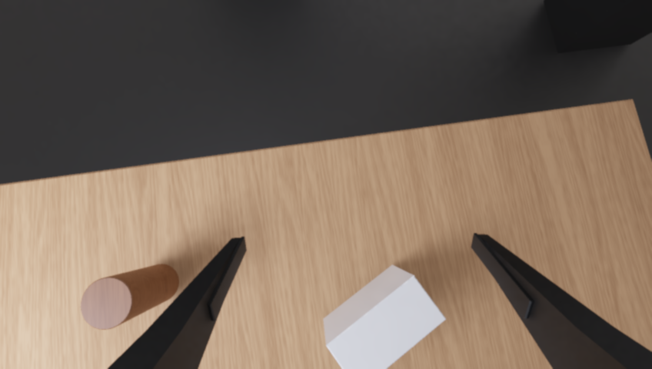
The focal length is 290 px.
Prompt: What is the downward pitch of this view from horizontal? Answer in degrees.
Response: 82

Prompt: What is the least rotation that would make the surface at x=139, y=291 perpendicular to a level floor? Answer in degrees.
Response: 0

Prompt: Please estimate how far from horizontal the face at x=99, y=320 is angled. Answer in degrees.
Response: 0

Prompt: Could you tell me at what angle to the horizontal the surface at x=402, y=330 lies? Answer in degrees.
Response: 0

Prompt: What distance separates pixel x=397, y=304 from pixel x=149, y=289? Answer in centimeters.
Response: 19

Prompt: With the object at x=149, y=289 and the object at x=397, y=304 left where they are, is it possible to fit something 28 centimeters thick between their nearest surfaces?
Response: no

